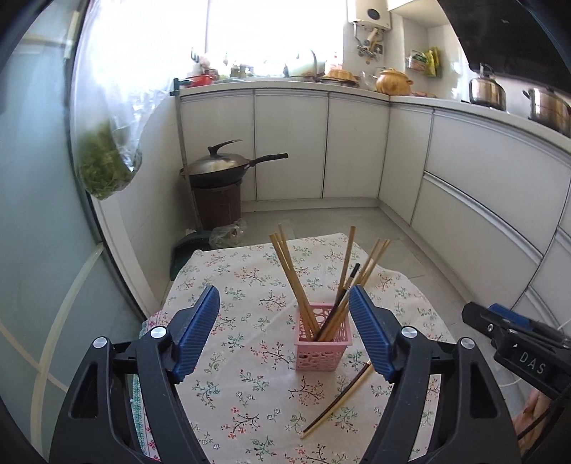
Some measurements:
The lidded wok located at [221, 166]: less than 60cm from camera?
No.

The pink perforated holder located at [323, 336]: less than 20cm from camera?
No.

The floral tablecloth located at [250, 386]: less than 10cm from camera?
No.

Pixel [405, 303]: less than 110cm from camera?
Yes.

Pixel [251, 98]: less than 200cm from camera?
Yes.

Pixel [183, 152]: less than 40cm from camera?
No.

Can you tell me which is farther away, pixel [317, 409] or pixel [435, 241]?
Pixel [435, 241].

